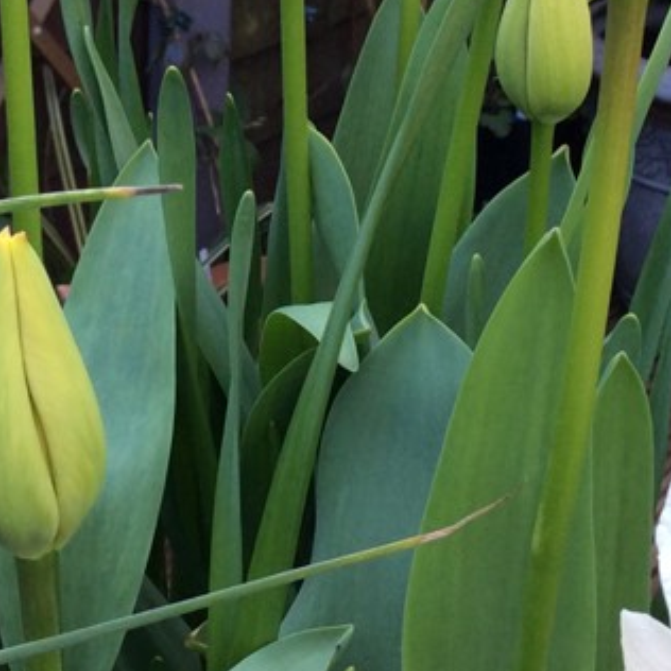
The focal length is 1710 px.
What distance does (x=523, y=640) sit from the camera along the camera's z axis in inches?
15.1

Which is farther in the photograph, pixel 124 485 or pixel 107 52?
pixel 107 52

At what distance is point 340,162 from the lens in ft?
2.42

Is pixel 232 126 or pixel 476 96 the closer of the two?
pixel 476 96

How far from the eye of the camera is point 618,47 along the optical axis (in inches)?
12.7

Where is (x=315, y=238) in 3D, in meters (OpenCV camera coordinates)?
(-0.01, -0.04, 0.75)

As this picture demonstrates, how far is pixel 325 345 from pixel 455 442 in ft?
0.34

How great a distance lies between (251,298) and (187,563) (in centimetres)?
14

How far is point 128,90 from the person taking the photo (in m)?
0.78

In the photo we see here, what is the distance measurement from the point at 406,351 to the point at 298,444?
0.15ft

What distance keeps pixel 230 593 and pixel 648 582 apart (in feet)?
0.58

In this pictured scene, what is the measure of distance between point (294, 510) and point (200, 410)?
0.13 m

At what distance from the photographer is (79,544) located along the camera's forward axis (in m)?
0.54

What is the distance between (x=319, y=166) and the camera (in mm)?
720

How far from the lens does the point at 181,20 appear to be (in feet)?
6.24

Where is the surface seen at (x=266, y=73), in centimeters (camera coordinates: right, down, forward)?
(-9, -36, 230)

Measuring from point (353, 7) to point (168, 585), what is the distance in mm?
1808

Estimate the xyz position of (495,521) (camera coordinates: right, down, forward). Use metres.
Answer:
(0.04, 0.05, 0.43)

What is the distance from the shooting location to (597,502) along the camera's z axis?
46 cm

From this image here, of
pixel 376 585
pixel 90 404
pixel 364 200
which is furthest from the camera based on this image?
pixel 364 200

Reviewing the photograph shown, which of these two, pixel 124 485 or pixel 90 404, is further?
pixel 124 485

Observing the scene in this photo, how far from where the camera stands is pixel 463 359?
547 mm

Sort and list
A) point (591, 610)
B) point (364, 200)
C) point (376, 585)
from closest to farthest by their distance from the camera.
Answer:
point (591, 610), point (376, 585), point (364, 200)
